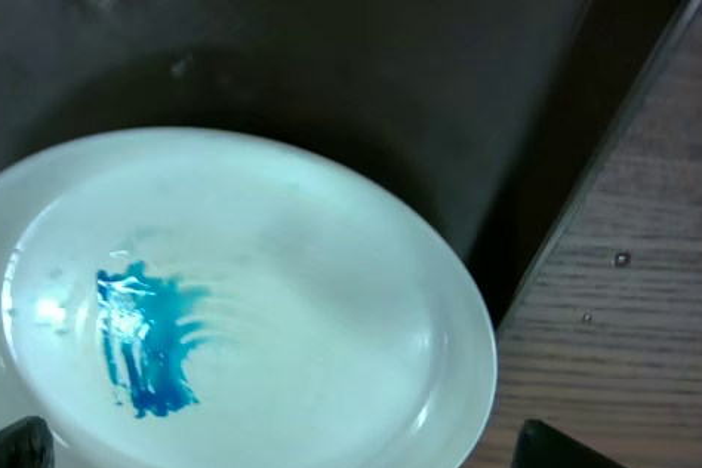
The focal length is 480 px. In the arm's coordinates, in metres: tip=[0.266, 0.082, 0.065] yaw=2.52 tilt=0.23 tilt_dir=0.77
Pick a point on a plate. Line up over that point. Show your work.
Plate: pixel (214, 326)
Where the gripper would land: (293, 251)
Offset right in the image ≈ -0.027 m
Offset up in the image ≈ -0.031 m
Image right, in the arm's axes = (cos(yaw), sin(yaw)) = (cos(2.52), sin(2.52)) = (-0.813, 0.582)
Image up, in the arm's axes = (-sin(yaw), cos(yaw)) = (-0.582, -0.813)
Move = offset right × image right + offset up × image up = -0.027 × (-0.813, 0.582) + (-0.031) × (-0.582, -0.813) = (0.040, 0.009) m
Goal = tip + move = (0.266, 0.082) + (0.040, 0.009) = (0.306, 0.091) m
Distance to move = √(0.040² + 0.009²) = 0.041 m
Already lined up (within 0.02 m)? 0.041 ≥ 0.02, so no
